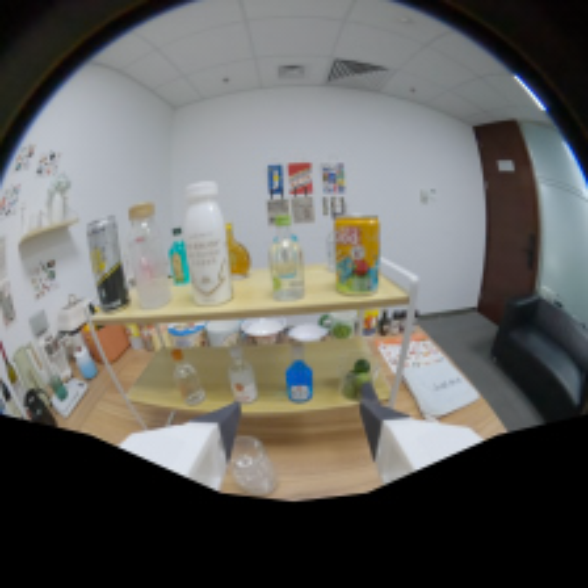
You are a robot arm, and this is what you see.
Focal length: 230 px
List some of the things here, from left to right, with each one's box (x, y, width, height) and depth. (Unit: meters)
- black drink can: [87, 215, 42, 97], 0.234 m
- clear plastic bottle: [129, 202, 42, 108], 0.245 m
- teal bottle: [168, 228, 21, 58], 0.358 m
- small clear glass bottle: [171, 349, 34, 55], 0.305 m
- white bottle: [184, 181, 50, 123], 0.236 m
- amber glass bottle: [226, 223, 23, 55], 0.364 m
- small clear glass bottle: [228, 346, 29, 58], 0.310 m
- clear glass cup: [231, 436, 45, 60], 0.241 m
- clear plastic bottle: [268, 215, 36, 87], 0.252 m
- blue bottle: [286, 344, 26, 58], 0.311 m
- yellow drink can: [333, 215, 48, 79], 0.239 m
- clear glass cup: [339, 352, 42, 50], 0.320 m

